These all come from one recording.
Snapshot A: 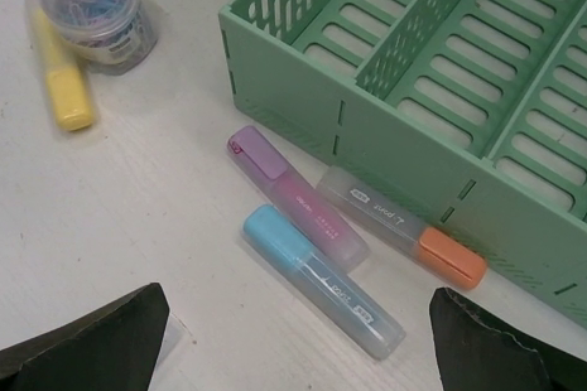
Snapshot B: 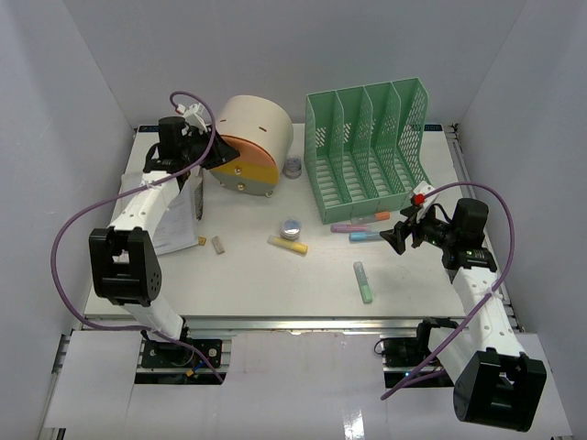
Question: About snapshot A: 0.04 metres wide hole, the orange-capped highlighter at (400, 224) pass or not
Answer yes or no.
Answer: yes

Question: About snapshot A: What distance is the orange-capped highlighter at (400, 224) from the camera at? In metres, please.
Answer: 0.308

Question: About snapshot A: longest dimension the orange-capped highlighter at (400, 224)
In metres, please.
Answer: 0.115

